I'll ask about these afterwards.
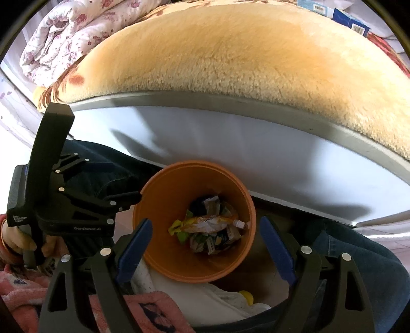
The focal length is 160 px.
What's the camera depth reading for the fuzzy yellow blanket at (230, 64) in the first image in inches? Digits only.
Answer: 3.2
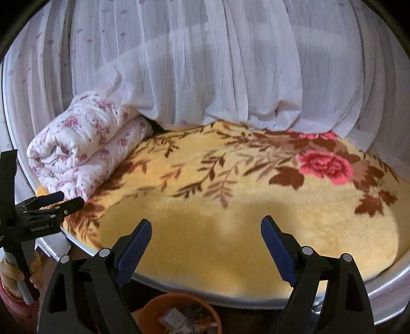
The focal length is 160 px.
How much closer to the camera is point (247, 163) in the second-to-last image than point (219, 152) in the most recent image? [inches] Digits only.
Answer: 9.7
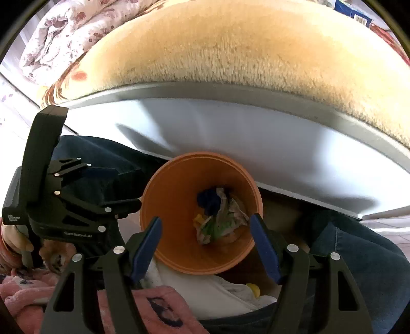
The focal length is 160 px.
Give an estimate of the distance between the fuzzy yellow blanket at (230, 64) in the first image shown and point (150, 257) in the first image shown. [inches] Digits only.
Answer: 12.5
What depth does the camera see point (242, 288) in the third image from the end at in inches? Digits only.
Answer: 15.0
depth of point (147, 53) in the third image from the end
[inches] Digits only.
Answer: 3.7
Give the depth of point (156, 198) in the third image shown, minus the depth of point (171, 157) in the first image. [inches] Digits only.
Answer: -2.4
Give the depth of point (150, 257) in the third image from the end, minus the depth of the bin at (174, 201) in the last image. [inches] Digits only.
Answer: -5.7
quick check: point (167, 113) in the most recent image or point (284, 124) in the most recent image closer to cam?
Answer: point (284, 124) in the most recent image
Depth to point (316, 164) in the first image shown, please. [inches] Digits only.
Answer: 7.0
